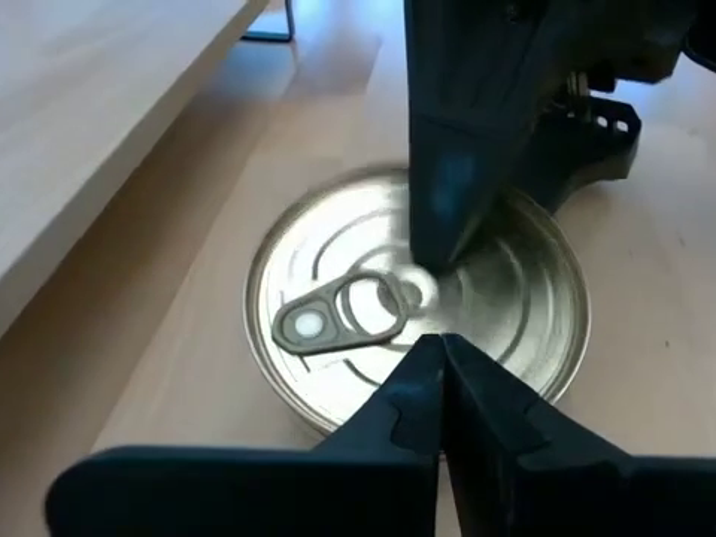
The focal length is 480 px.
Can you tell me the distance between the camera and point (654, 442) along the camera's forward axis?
129 millimetres

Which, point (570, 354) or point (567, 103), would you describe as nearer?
point (570, 354)

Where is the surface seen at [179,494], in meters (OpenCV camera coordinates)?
(-0.013, 0.016, 0.035)

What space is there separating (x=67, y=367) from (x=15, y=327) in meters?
0.027

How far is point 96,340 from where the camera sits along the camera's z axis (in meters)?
0.158

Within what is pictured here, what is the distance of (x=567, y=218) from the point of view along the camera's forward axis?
0.624 feet

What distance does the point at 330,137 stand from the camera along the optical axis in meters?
0.230

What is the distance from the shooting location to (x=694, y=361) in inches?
5.72

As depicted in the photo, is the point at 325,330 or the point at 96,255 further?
the point at 96,255

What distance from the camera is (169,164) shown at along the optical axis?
0.716 ft

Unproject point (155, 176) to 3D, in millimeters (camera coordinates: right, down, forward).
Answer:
(-86, -39, 213)

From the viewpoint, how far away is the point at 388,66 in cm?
27.5

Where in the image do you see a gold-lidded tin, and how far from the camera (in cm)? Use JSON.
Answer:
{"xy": [418, 305], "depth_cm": 12.1}

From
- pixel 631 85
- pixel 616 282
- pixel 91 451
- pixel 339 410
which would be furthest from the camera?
pixel 631 85

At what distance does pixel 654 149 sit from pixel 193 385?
223 millimetres

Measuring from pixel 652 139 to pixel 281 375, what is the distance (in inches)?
8.47

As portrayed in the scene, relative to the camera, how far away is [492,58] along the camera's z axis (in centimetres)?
11.8

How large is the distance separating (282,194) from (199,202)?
0.033 meters
